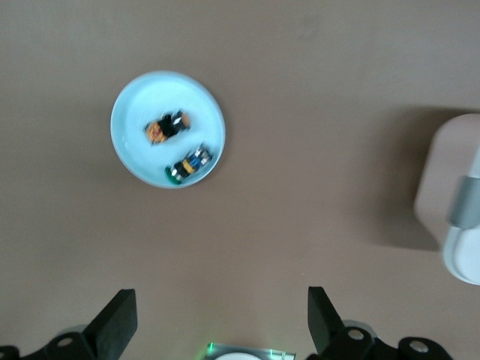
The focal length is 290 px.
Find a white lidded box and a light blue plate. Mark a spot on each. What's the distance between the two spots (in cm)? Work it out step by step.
White lidded box: pixel (450, 203), depth ≈ 37.3 cm
Light blue plate: pixel (135, 154), depth ≈ 49.0 cm
Gap in the image plane ≈ 45.6 cm
Depth gap = 49.0 - 37.3 = 11.7 cm
Straight-line distance = √(gap in the image plane² + depth gap²) = √(45.6² + 11.7²) = 47.1 cm
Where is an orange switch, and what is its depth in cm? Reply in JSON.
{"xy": [166, 127], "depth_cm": 45.0}
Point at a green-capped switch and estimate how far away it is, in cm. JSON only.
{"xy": [189, 164], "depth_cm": 46.0}
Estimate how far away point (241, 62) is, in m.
0.440
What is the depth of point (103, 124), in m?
0.481
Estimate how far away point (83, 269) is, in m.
0.581
